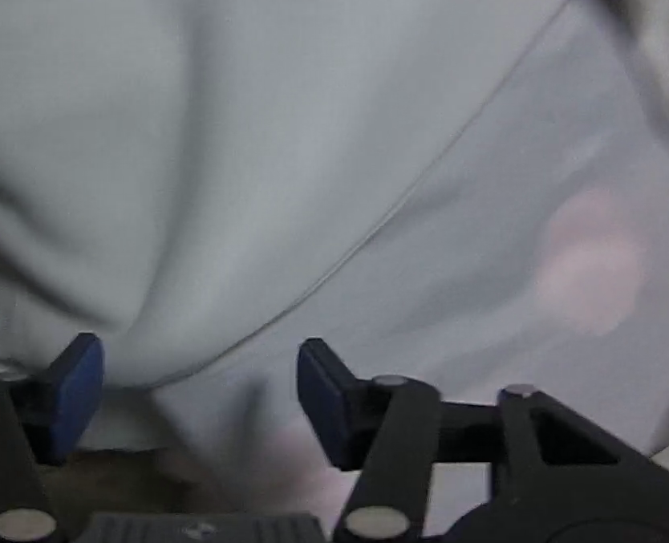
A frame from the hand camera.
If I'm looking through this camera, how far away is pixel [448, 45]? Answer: Approx. 23.3 cm.
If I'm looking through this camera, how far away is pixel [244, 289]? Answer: Approx. 20.1 cm.
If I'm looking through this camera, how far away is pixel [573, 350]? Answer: Approx. 27.2 cm.
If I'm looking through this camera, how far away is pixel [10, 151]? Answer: Approx. 18.5 cm.
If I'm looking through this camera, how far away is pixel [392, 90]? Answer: Approx. 22.0 cm.
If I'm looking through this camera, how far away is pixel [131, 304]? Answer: Approx. 20.1 cm.
